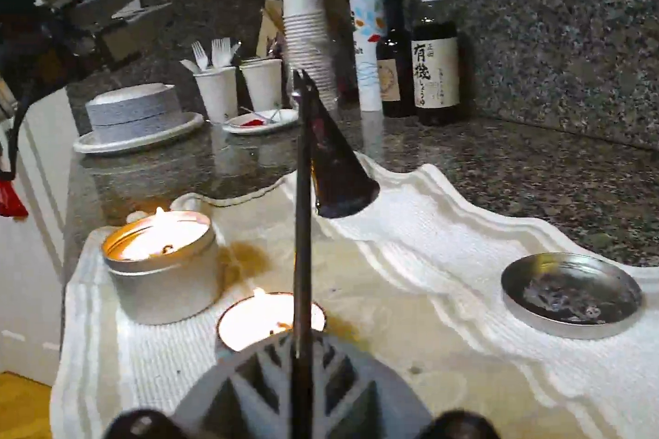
Operator: How wide is the silver tin candle at column 160, row 270 from the gripper's point of view?
Robot: I'd say 7.6 cm.
Operator: Give the depth of the silver tin candle at column 160, row 270 relative to the camera.
Robot: Roughly 28.9 cm from the viewpoint.
